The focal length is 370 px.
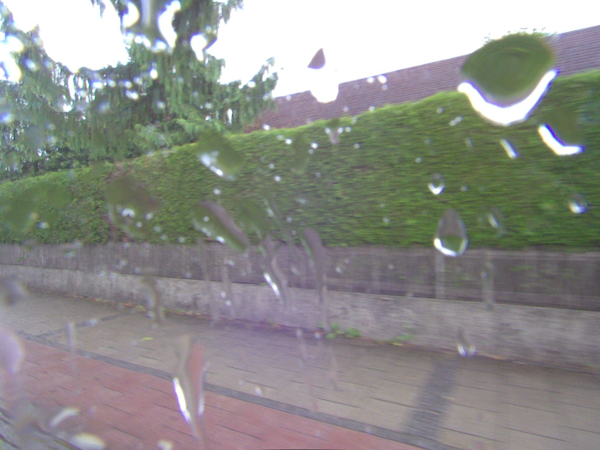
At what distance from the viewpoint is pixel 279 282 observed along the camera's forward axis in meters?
4.98

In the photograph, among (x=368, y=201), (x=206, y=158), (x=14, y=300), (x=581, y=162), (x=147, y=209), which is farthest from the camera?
(x=14, y=300)

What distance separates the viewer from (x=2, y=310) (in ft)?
21.0

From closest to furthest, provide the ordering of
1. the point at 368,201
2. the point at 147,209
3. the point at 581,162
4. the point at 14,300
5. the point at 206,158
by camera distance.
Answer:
the point at 581,162 → the point at 368,201 → the point at 206,158 → the point at 147,209 → the point at 14,300

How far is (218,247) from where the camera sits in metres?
5.59

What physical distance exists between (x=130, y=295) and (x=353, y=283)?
14.0 ft

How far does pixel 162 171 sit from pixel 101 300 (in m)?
2.71

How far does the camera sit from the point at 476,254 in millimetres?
3766

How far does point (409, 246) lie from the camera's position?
4.08 metres

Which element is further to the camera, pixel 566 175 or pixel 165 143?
pixel 165 143

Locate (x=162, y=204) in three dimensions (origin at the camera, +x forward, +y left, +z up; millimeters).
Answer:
(6150, 2301, 327)

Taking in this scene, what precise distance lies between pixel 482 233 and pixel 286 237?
2314 millimetres

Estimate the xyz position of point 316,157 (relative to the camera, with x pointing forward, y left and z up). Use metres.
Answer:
(4.66, -0.21, 0.81)

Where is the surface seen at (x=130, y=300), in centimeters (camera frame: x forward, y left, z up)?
(655, 303, -129)

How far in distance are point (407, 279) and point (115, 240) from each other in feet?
18.4

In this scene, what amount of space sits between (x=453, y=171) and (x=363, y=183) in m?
0.97

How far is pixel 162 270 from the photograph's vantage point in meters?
6.20

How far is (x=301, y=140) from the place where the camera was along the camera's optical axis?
15.7 ft

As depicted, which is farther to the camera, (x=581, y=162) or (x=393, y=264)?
(x=393, y=264)

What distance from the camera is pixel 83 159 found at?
46.2 feet

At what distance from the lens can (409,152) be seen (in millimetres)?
4049

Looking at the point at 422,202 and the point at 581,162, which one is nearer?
the point at 581,162

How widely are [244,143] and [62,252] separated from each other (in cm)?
549
